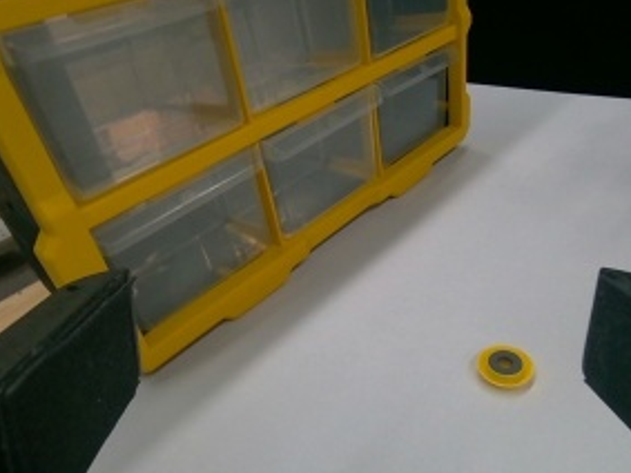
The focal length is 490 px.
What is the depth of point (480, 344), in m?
0.285
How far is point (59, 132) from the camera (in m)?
0.230
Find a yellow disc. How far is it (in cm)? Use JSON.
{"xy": [507, 364], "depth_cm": 26.4}
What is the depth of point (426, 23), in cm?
41.2
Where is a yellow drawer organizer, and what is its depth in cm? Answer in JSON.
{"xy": [204, 119], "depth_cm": 28.5}
